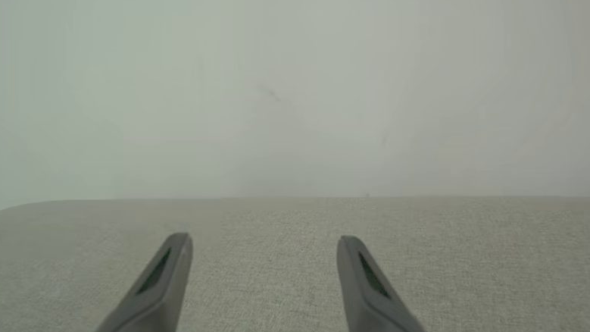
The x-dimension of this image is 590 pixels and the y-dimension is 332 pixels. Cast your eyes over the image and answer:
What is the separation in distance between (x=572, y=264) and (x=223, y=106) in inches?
19.16

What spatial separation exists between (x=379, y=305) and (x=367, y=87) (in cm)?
47.3

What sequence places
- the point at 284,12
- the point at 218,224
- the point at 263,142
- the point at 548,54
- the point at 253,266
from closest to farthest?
the point at 253,266, the point at 218,224, the point at 548,54, the point at 284,12, the point at 263,142

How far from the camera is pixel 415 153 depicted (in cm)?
53.9

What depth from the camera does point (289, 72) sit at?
1.805 ft

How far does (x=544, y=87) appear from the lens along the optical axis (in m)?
0.47

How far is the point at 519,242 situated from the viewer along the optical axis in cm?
25.6

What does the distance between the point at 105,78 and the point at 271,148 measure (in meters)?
0.31

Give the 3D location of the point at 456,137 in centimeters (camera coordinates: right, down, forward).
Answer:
(21.1, -3.6, 51.7)

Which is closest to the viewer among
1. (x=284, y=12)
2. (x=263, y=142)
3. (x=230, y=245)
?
(x=230, y=245)

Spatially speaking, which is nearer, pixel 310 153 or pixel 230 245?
pixel 230 245

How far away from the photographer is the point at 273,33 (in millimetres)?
538

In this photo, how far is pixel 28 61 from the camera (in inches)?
26.57

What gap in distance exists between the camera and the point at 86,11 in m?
0.61

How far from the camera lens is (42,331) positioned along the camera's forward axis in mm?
251

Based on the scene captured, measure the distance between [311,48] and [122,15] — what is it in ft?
1.00

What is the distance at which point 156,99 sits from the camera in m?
0.63

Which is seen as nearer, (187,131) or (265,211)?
(265,211)

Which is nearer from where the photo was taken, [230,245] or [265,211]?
[230,245]

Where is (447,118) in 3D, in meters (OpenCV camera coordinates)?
(0.197, -0.060, 0.512)

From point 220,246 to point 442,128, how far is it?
346 millimetres

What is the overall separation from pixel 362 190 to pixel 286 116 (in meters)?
0.16

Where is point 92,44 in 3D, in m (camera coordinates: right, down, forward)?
(-0.334, -0.200, 0.626)
